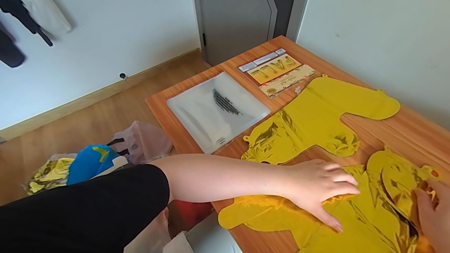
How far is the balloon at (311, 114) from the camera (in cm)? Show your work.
Edges: (242, 159), (399, 104)
Actual size ≈ 41.9 cm
Size in pixels = √((399 − 242)² + (159 − 104)²) = 166 px
Focal length ≈ 190 px
Depth = focal length × actual size ÷ size in pixels = 190 × 41.9 ÷ 166 = 48.0 cm
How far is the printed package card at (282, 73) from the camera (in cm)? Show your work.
Edges: (239, 67), (316, 72)
Actual size ≈ 24.8 cm
Size in pixels = √((316 − 239)² + (72 − 67)²) = 77 px
Depth = focal length × actual size ÷ size in pixels = 190 × 24.8 ÷ 77 = 61.2 cm
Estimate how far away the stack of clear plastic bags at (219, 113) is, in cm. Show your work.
Edges: (188, 132), (247, 90)
Actual size ≈ 19.9 cm
Size in pixels = √((247 − 188)² + (132 − 90)²) = 72 px
Depth = focal length × actual size ÷ size in pixels = 190 × 19.9 ÷ 72 = 52.5 cm
